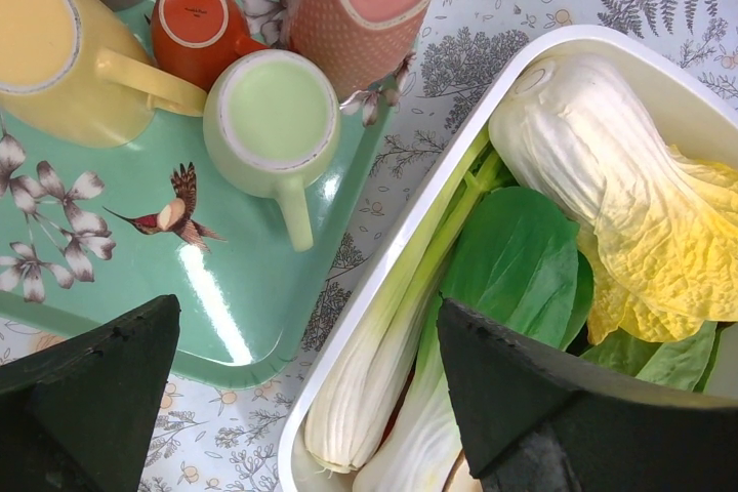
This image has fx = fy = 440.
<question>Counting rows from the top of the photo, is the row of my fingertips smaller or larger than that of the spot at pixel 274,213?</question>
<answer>larger</answer>
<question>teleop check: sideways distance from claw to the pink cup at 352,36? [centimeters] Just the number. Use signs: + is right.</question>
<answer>2.2</answer>
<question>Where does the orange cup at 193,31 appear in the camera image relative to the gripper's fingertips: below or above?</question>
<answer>above</answer>
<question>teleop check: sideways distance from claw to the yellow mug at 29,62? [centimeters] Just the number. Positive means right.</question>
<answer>-12.3</answer>
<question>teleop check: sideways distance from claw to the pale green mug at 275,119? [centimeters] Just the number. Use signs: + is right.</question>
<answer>-1.6</answer>
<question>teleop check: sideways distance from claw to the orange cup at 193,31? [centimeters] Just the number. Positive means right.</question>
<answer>-6.4</answer>
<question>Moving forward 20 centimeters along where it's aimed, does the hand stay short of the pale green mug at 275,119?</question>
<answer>no</answer>
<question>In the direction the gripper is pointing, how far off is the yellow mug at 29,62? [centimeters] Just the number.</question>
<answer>10.6</answer>
